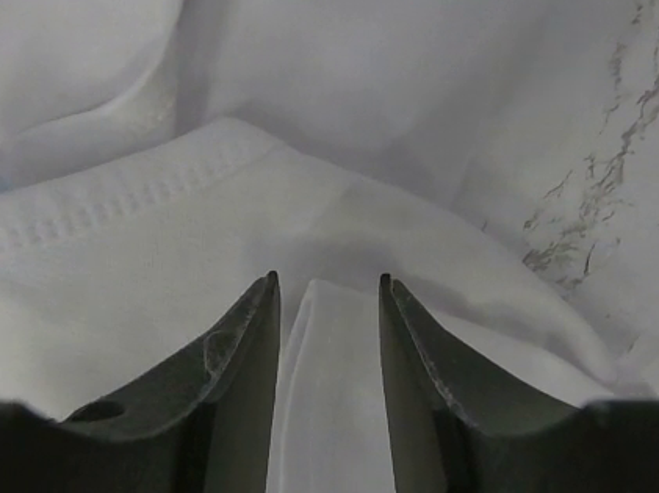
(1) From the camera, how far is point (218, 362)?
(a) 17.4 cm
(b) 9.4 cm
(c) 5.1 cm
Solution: b
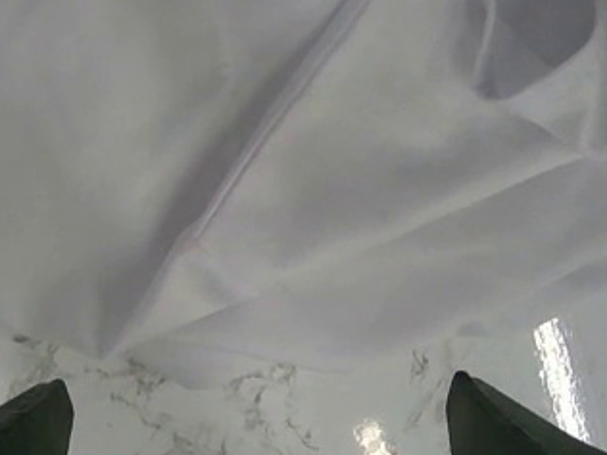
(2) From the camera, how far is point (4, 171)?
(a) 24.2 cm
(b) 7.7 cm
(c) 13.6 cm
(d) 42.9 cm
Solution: a
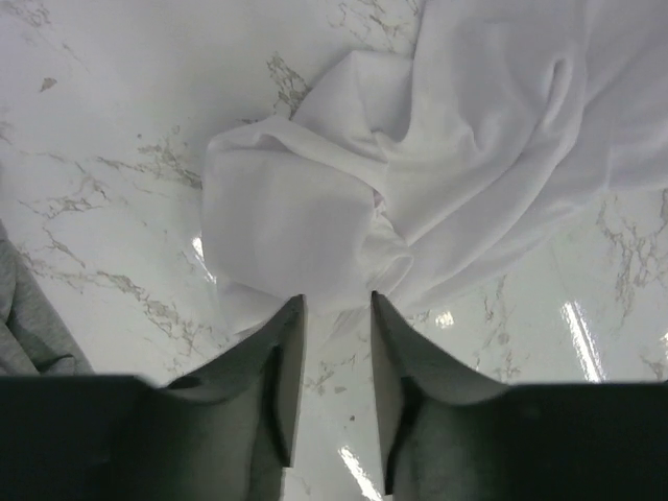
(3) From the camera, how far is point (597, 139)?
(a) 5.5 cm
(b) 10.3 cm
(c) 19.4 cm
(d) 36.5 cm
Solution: d
